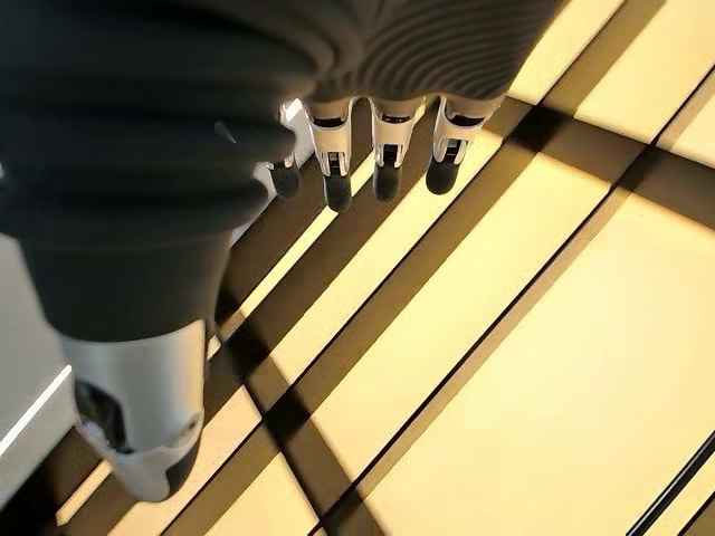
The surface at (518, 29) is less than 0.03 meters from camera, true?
no
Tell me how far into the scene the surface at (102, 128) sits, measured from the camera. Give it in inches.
2.0 inches
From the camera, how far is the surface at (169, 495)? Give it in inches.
3.6 inches
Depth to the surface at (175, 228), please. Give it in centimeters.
6.3 centimeters
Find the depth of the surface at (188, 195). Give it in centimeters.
6.2 centimeters
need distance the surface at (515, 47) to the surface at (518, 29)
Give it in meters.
0.005 meters
